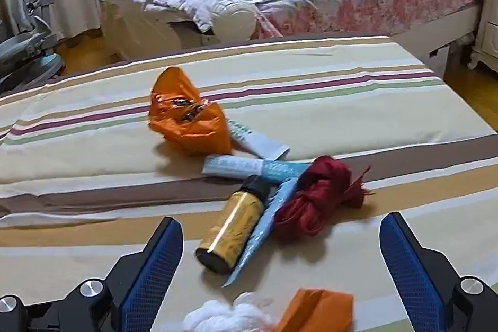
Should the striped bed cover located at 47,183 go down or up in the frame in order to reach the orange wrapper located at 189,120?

Up.

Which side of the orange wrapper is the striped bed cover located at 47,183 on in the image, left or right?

Left.

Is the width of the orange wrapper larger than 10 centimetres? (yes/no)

No.

